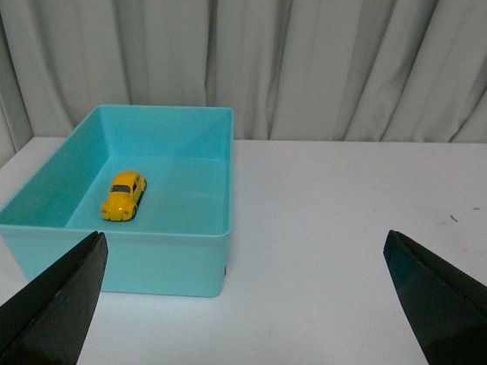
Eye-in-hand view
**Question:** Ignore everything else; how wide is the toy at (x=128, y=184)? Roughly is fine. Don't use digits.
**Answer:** Four centimetres

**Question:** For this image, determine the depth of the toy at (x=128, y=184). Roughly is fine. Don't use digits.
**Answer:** Forty-nine centimetres

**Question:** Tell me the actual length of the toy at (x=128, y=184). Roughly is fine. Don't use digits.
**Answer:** Eight centimetres

